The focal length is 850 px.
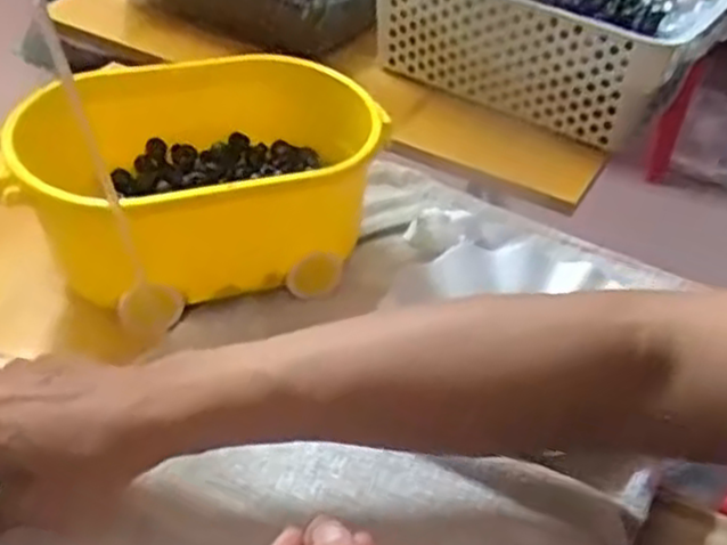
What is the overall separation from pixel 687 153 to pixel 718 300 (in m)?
1.51

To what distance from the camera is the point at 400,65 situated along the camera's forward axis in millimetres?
865

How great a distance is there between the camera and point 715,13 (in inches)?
30.25

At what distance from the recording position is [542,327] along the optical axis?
0.40 metres

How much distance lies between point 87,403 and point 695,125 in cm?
160.6

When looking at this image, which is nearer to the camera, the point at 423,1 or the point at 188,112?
the point at 188,112

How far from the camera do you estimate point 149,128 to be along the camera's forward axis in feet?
2.14

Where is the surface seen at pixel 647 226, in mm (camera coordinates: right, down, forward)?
(588, -91, 1760)

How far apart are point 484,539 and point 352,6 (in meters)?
0.57

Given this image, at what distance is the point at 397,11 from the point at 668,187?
111.2 cm

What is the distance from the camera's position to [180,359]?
0.42 metres

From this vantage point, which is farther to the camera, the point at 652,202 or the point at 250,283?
the point at 652,202

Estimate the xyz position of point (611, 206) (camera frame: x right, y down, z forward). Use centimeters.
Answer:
(50.4, -12.8, 173.6)

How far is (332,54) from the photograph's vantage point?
0.89m

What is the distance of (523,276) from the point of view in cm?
61.8

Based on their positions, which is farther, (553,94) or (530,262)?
(553,94)

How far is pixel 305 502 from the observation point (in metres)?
0.46

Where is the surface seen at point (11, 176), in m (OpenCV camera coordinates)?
(-0.207, -0.055, 0.516)

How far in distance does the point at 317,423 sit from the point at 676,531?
275 mm

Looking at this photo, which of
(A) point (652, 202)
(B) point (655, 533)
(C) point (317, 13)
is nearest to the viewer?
(B) point (655, 533)

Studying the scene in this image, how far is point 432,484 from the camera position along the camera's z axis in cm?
46.6

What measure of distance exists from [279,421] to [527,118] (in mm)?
485

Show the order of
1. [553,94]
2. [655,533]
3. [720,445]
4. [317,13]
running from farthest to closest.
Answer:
1. [317,13]
2. [553,94]
3. [655,533]
4. [720,445]
